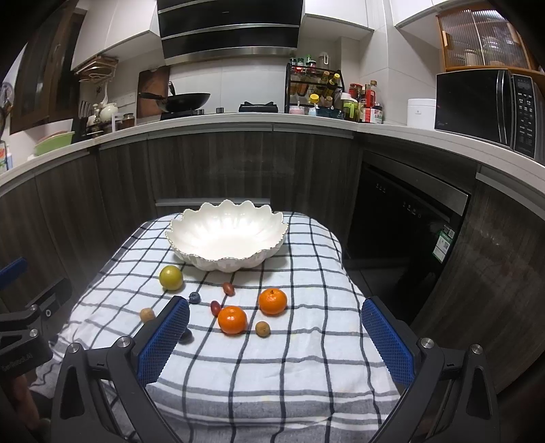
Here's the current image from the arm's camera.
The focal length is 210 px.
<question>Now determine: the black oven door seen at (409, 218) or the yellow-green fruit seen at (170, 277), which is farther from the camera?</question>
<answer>The black oven door.</answer>
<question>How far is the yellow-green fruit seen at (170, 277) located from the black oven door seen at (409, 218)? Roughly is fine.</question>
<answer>Looks like 625mm.</answer>
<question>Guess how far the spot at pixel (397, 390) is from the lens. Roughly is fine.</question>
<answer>About 190mm from the camera.</answer>
